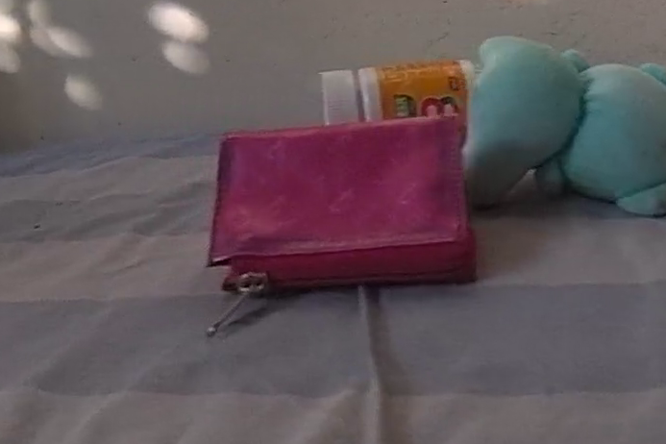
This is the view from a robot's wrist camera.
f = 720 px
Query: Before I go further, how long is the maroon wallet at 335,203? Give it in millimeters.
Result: Best guess, 99 mm.
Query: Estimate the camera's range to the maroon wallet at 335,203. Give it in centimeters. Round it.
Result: Somewhere near 27 cm.
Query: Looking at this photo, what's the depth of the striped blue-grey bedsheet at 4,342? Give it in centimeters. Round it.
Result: 25 cm.
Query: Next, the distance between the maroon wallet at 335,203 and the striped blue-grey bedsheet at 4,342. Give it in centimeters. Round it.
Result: Around 15 cm, point to point.
